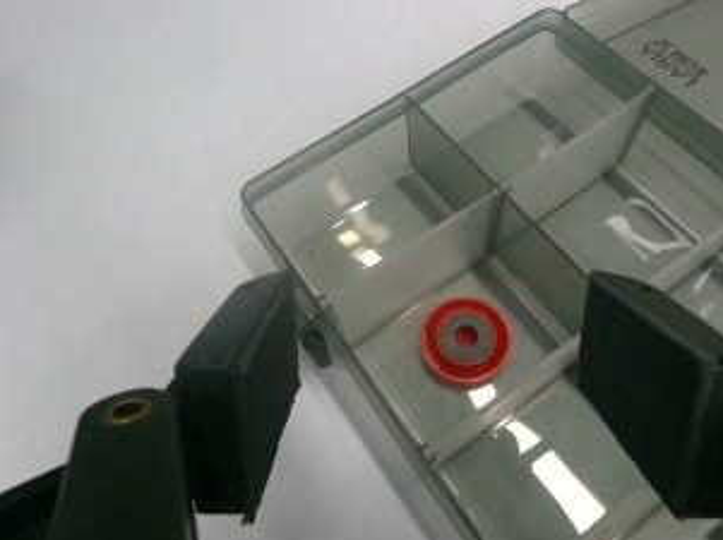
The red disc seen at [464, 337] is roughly 28 millimetres across.
